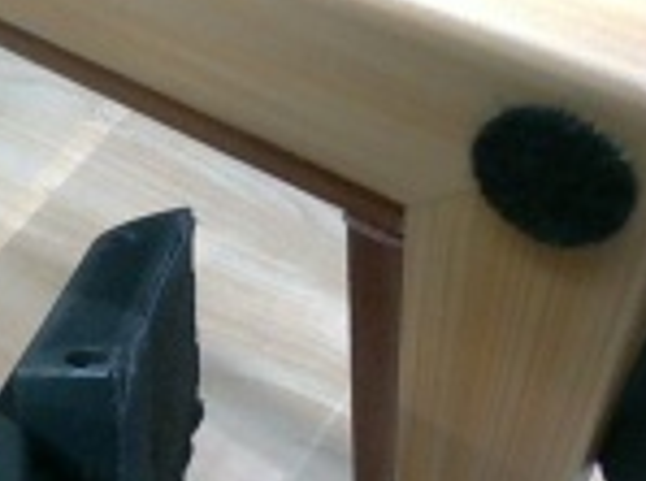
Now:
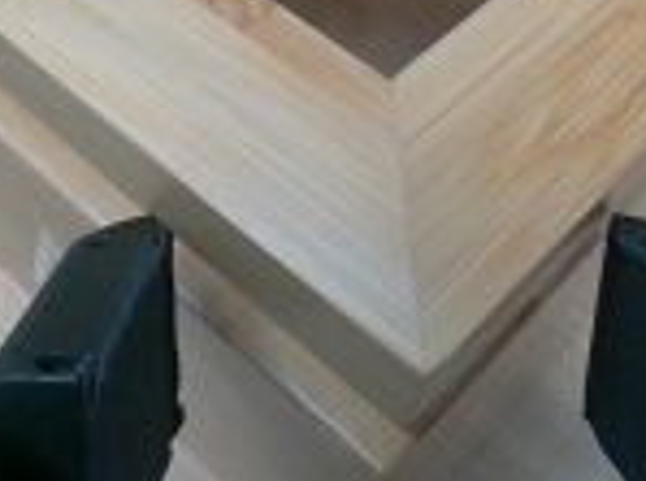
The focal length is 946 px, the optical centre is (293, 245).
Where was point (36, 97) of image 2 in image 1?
out of view
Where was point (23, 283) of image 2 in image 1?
out of view
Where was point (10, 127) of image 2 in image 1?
out of view
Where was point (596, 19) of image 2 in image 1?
out of view
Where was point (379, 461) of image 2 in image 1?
out of view
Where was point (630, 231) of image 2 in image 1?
on the gripper
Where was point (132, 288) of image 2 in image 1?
on the gripper
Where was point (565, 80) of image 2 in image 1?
out of view
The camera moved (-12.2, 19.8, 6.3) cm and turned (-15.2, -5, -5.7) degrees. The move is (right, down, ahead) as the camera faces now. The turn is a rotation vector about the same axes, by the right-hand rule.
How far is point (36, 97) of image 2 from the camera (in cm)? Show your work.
Same point in image 1: out of view, so can't triangulate
Depth ~ 10.9 cm
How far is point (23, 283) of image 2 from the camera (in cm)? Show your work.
Same point in image 1: out of view, so can't triangulate
Depth ~ 18.9 cm
